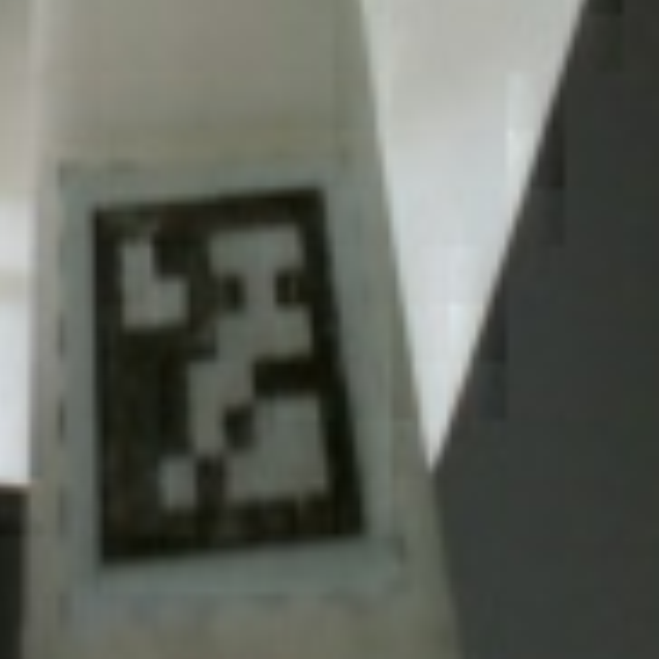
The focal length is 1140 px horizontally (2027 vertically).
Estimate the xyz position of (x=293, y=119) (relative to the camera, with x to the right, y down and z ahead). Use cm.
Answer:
(-0.3, -0.9, 8.6)

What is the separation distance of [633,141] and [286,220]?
0.114 m

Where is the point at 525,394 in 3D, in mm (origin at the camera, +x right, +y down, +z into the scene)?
(34, 6, 207)

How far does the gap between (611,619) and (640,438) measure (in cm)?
3.2

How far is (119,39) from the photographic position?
8.7 centimetres

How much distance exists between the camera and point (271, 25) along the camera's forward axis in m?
0.089

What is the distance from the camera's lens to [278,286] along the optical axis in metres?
0.081

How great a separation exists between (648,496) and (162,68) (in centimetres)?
15.8

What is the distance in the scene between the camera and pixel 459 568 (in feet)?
0.739

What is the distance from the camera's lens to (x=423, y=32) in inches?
5.18

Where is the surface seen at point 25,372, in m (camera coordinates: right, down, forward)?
(-0.039, 0.003, 0.145)

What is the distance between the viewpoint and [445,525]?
219 millimetres

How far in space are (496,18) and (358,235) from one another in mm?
54

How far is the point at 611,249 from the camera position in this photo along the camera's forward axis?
0.195m

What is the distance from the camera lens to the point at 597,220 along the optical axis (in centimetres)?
19.1

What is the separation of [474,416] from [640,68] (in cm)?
4.7

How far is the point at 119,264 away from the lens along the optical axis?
0.080m

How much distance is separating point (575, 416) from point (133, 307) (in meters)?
0.144
